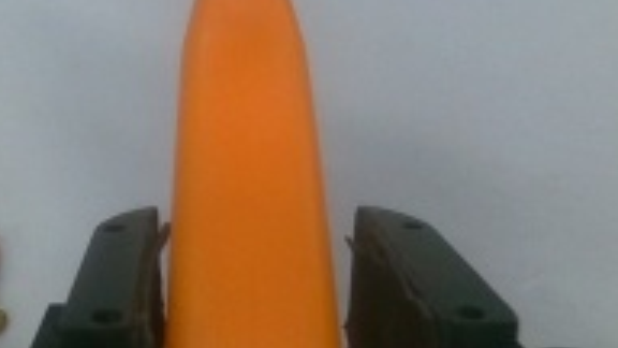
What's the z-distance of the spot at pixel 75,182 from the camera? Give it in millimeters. Estimated at 177 mm.
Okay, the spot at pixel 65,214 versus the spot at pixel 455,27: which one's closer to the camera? The spot at pixel 65,214 sits closer.
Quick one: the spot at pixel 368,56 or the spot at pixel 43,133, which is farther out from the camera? The spot at pixel 368,56, by depth.
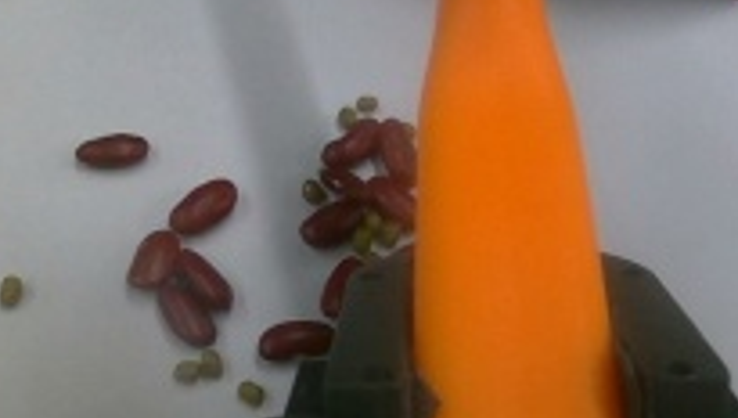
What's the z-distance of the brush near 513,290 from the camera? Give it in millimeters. Estimated at 80 mm.
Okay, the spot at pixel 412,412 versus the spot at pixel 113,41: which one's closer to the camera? The spot at pixel 412,412 sits closer.
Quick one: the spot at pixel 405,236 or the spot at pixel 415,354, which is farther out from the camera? The spot at pixel 405,236, by depth.
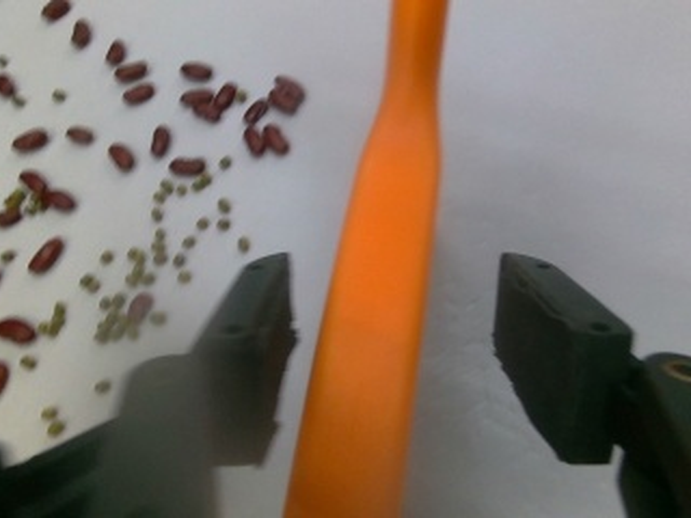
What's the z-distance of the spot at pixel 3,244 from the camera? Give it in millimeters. Estimated at 197 mm.
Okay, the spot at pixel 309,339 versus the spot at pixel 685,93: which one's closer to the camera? The spot at pixel 309,339 sits closer.
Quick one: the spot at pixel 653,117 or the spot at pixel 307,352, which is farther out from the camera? The spot at pixel 653,117, by depth.
